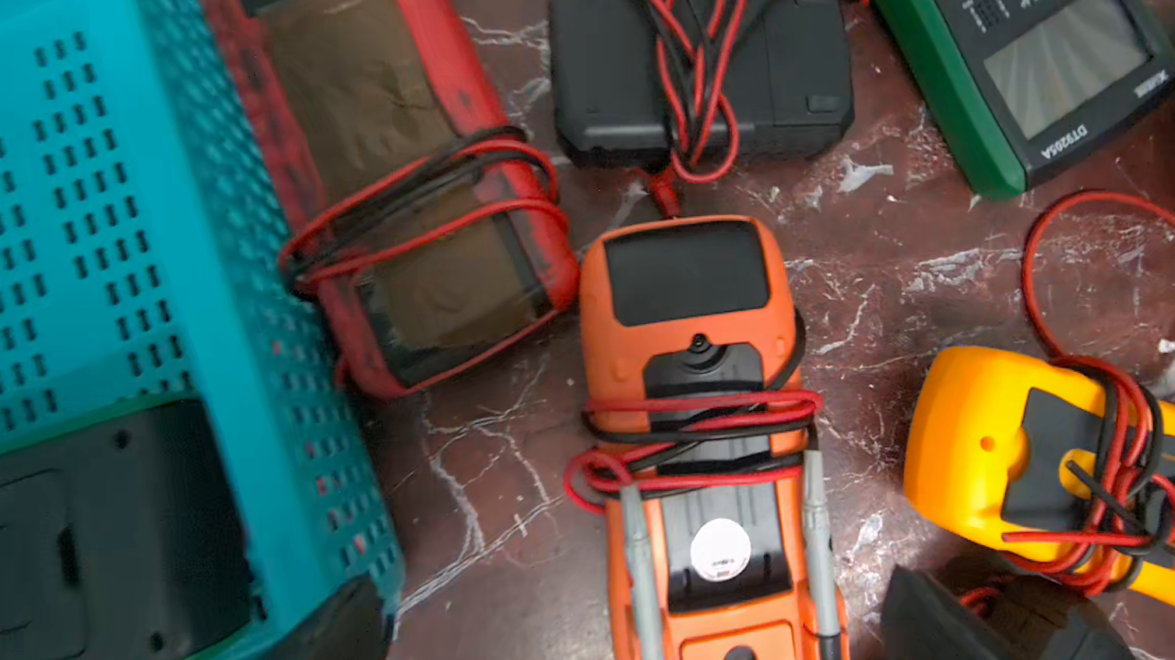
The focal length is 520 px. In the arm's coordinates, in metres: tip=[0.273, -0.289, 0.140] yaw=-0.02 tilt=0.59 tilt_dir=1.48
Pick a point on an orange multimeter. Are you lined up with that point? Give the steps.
Orange multimeter: at (727, 608)
Spot straight below the gripper: (625, 494)
Gap right in the image ≈ 0.036 m
Gap up in the image ≈ -0.038 m
Image right, in the arm's axes = (cos(yaw), sin(yaw)) = (cos(-0.02), sin(-0.02)) = (1.000, -0.020)
Image up, in the arm's axes = (-sin(yaw), cos(yaw)) = (0.020, 1.000)
Move = gap right × image right + gap up × image up = 0.036 × (1.000, -0.020) + (-0.038) × (0.020, 1.000) = (0.035, -0.039) m
New position = tip + move = (0.273, -0.289) + (0.035, -0.039) = (0.308, -0.328) m
Length of the move = √(0.035² + (-0.039)²) = 0.052 m
Lined up (within 0.02 m)? 0.052 ≥ 0.02, so no
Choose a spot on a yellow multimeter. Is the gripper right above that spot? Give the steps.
Yellow multimeter: at (1007, 416)
Spot straight below the gripper: (625, 494)
Gap right in the image ≈ 0.133 m
Gap up in the image ≈ 0.023 m
Image right, in the arm's axes = (cos(yaw), sin(yaw)) = (cos(-0.02), sin(-0.02)) = (1.000, -0.020)
Image up, in the arm's axes = (-sin(yaw), cos(yaw)) = (0.020, 1.000)
Move = gap right × image right + gap up × image up = 0.133 × (1.000, -0.020) + 0.023 × (0.020, 1.000) = (0.133, 0.020) m
New position = tip + move = (0.273, -0.289) + (0.133, 0.020) = (0.406, -0.269) m
Length of the move = √(0.133² + 0.020²) = 0.134 m
Lined up (within 0.02 m)? 0.134 ≥ 0.02, so no
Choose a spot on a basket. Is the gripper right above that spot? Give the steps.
Basket: at (89, 229)
Spot straight below the gripper: (625, 494)
Gap right in the image ≈ -0.229 m
Gap up in the image ≈ 0.095 m
Image right, in the arm's axes = (cos(yaw), sin(yaw)) = (cos(-0.02), sin(-0.02)) = (1.000, -0.020)
Image up, in the arm's axes = (-sin(yaw), cos(yaw)) = (0.020, 1.000)
Move = gap right × image right + gap up × image up = -0.229 × (1.000, -0.020) + 0.095 × (0.020, 1.000) = (-0.227, 0.100) m
New position = tip + move = (0.273, -0.289) + (-0.227, 0.100) = (0.046, -0.189) m
Length of the move = √((-0.227)² + 0.100²) = 0.248 m
Lined up (within 0.02 m)? 0.248 ≥ 0.02, so no
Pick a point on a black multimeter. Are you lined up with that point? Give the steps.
Black multimeter: at (1034, 43)
Spot straight below the gripper: (625, 494)
Gap right in the image ≈ 0.162 m
Gap up in the image ≈ 0.157 m
Image right, in the arm's axes = (cos(yaw), sin(yaw)) = (cos(-0.02), sin(-0.02)) = (1.000, -0.020)
Image up, in the arm's axes = (-sin(yaw), cos(yaw)) = (0.020, 1.000)
Move = gap right × image right + gap up × image up = 0.162 × (1.000, -0.020) + 0.157 × (0.020, 1.000) = (0.165, 0.154) m
New position = tip + move = (0.273, -0.289) + (0.165, 0.154) = (0.438, -0.135) m
Length of the move = √(0.165² + 0.154²) = 0.226 m
Lined up (within 0.02 m)? 0.226 ≥ 0.02, so no
